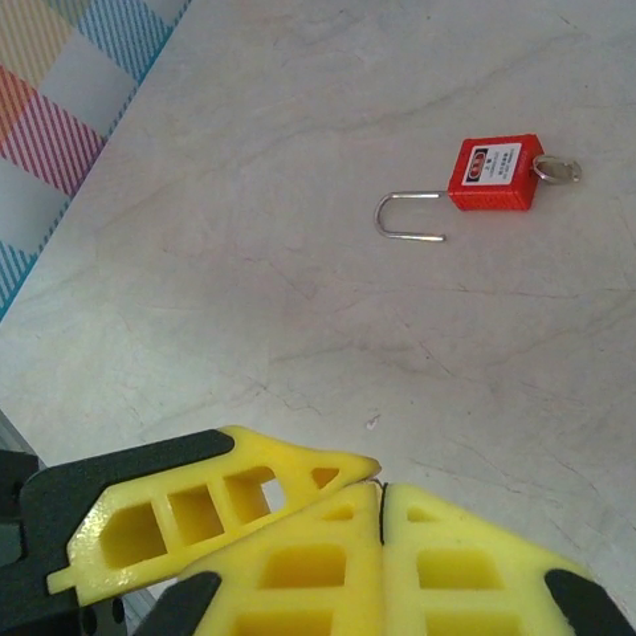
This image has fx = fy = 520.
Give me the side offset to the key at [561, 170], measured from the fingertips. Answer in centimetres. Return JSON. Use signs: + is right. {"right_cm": 10.0}
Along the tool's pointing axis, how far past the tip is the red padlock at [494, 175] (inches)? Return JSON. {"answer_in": 9.1}
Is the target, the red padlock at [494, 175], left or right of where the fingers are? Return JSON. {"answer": "right"}
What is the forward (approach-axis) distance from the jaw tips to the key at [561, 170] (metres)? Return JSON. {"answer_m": 0.222}
